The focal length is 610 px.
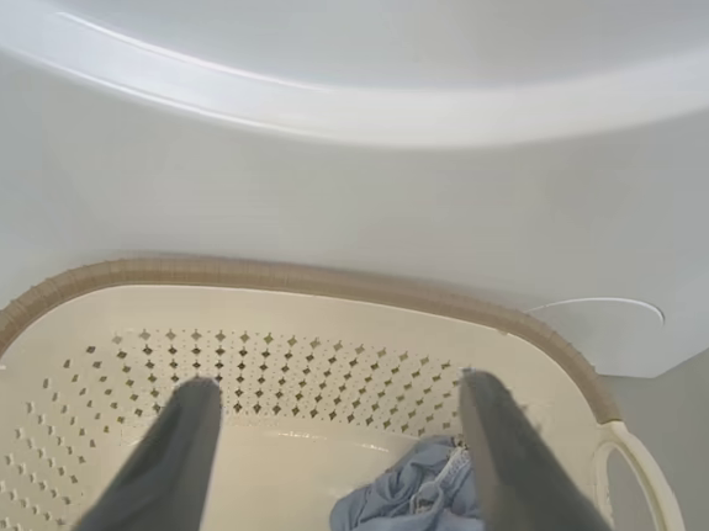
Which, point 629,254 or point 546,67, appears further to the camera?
point 629,254

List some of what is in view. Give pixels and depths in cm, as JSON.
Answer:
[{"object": "basket", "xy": [259, 272], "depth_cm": 27.8}]

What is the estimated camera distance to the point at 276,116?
0.208 m

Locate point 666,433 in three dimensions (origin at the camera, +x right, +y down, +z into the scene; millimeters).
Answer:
(228, 123, 436)

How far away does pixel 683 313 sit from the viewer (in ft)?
1.131

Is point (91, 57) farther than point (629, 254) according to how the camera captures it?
No

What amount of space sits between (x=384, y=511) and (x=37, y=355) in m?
0.175

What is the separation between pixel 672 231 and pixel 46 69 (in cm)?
25.3

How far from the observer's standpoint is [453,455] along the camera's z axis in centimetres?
31.8

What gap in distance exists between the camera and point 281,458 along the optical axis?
14.29 inches

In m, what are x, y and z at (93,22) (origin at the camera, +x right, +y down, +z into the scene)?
(-0.078, -0.072, 0.182)

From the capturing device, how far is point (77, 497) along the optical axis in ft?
0.990

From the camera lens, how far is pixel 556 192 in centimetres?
24.3

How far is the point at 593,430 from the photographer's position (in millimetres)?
282

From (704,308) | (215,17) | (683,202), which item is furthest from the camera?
(704,308)

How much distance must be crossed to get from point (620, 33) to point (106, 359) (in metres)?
0.259

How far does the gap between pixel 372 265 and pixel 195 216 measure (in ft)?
0.282

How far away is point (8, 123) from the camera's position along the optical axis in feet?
0.651
